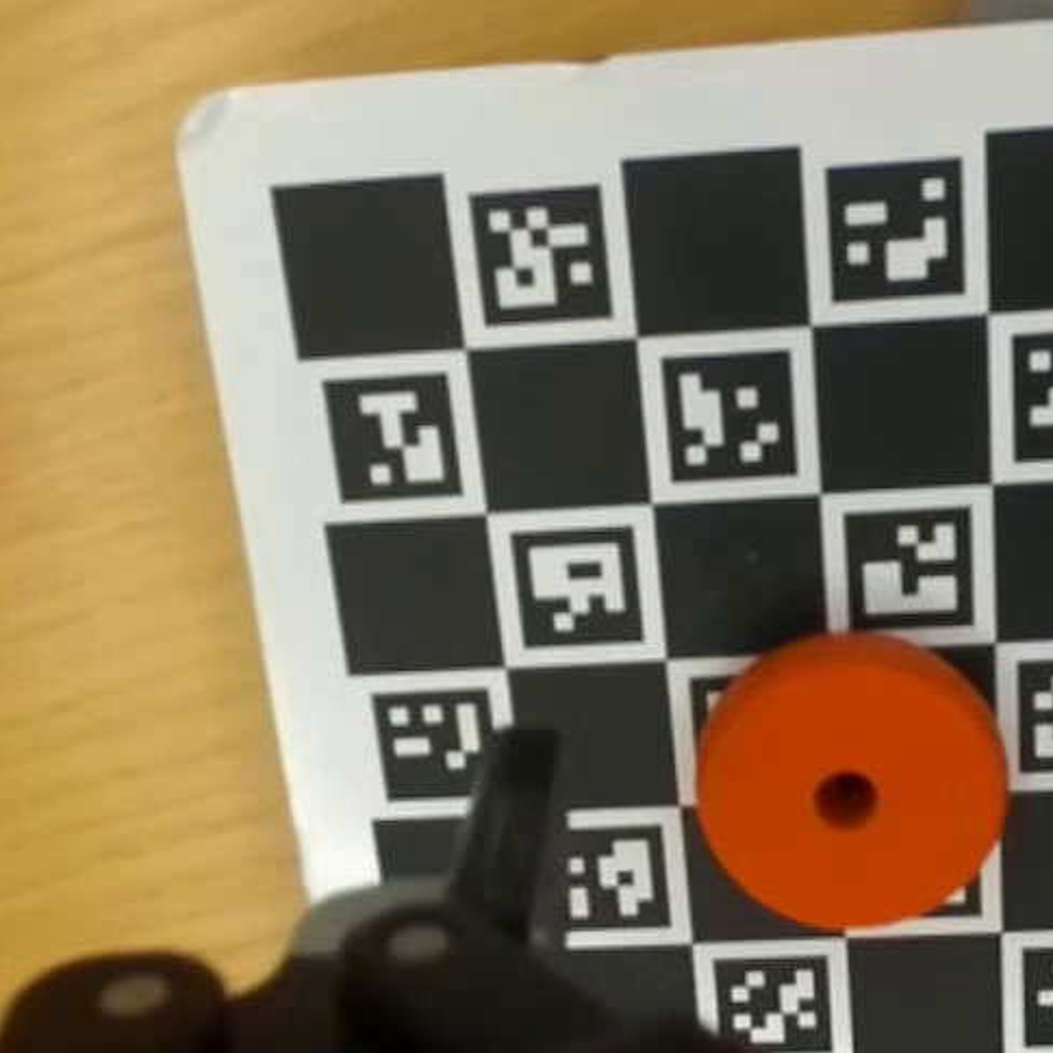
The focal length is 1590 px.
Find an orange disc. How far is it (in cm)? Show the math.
Pixel: (852, 743)
Edges: (695, 781), (1008, 781)
Apparent size = 1008 - 695 = 313 px
Physical size ≈ 3.7 cm
Depth = focal length × physical size / apparent size = 1590 × 3.7 / 313 = 18.8 cm
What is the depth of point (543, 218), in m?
0.18
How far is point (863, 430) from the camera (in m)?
0.19
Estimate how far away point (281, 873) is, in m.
0.23
